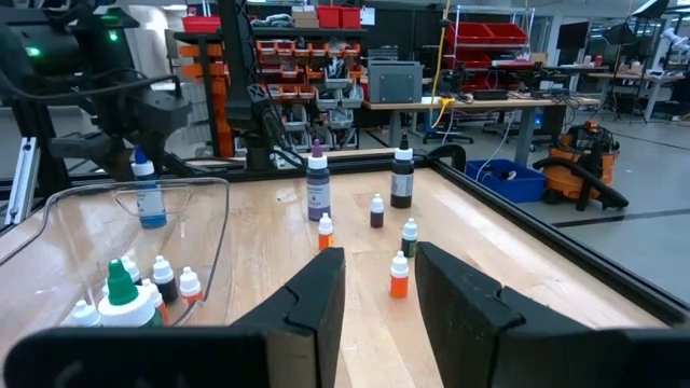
- Forward distance along the gripper's pointing direction, fingertips to the tiny orange food coloring bottle near (399,268)? Tell me briefly.
- Close to 0.208 m.
- How far left or right of the fingertips is the tiny orange food coloring bottle near (399,268)? Tell me briefly.
- 0.042 m right, roughly.
